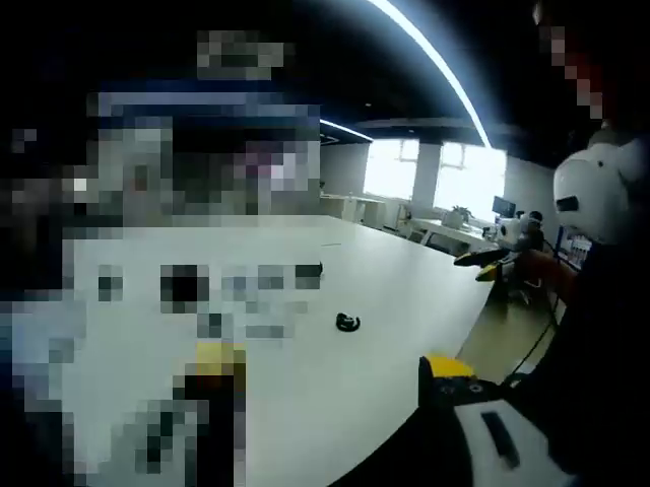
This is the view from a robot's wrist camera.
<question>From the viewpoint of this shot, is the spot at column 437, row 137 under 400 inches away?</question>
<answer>Yes</answer>
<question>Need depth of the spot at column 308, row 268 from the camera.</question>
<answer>Approx. 21.9 inches</answer>
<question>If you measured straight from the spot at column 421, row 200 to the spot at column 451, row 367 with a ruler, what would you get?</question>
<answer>Approx. 201.8 inches</answer>
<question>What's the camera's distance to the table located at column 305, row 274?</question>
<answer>Approx. 20.5 inches</answer>
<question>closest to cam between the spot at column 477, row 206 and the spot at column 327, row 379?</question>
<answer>The spot at column 327, row 379</answer>
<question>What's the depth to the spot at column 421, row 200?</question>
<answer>Approx. 180.2 inches</answer>
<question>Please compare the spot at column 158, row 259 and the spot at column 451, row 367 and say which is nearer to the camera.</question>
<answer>The spot at column 451, row 367</answer>
